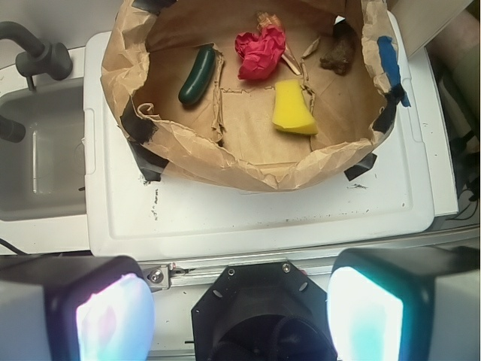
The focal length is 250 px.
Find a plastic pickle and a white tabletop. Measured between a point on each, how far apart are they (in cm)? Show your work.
Plastic pickle: at (197, 74), depth ≈ 27.8 cm
White tabletop: at (248, 214), depth ≈ 28.6 cm
Gap across the image ≈ 17.0 cm
Depth gap = 28.6 − 27.8 = 0.8 cm
Distance = √(gap across the image² + depth gap²) = √(17.0² + 0.8²) = 17.0 cm
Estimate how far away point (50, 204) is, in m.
0.33
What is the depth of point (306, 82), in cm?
29.0
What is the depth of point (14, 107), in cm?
34.0
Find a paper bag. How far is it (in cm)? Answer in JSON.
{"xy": [226, 161], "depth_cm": 16.5}
